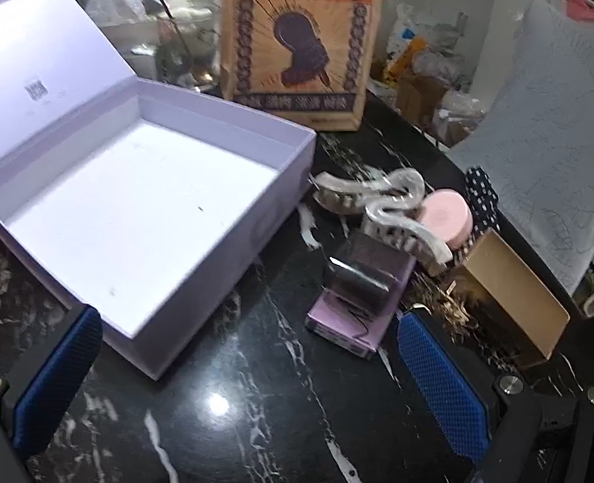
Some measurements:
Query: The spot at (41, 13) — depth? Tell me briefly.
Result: The spot at (41, 13) sits 26.4 centimetres from the camera.
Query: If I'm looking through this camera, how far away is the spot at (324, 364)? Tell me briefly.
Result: In this image, the depth of the spot at (324, 364) is roughly 22.8 centimetres.
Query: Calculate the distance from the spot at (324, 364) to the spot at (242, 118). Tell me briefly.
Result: The 3D distance between the spot at (324, 364) and the spot at (242, 118) comes to 22.7 centimetres.
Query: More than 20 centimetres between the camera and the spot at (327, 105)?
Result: yes
